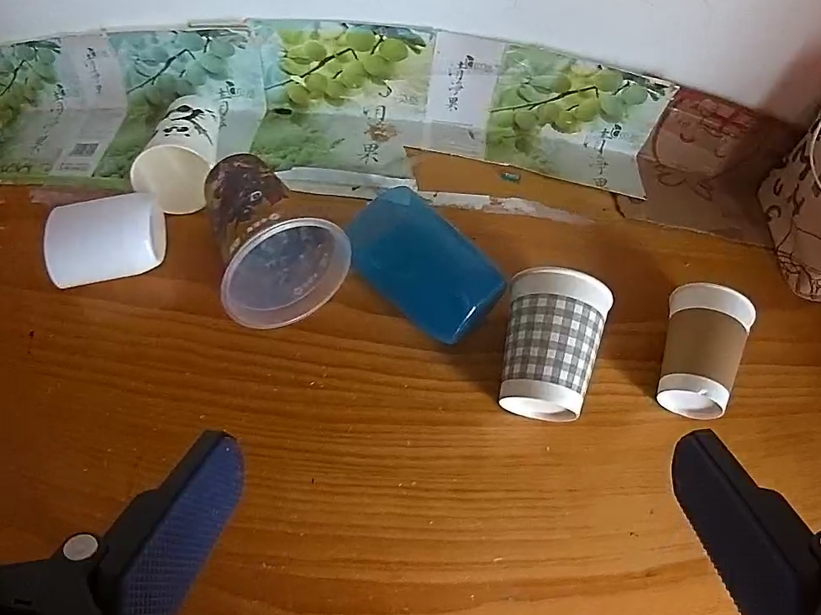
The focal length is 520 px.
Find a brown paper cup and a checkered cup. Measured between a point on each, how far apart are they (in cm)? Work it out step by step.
Brown paper cup: pixel (711, 318), depth ≈ 34.1 cm
Checkered cup: pixel (557, 311), depth ≈ 31.9 cm
Offset in the image plane ≈ 12.2 cm
Depth offset = 34.1 − 31.9 = 2.2 cm
Total distance = √(offset in the image plane² + depth offset²) = √(12.2² + 2.2²) = 12.4 cm
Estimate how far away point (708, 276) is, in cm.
43.6
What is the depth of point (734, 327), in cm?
33.3
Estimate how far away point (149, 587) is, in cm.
6.5
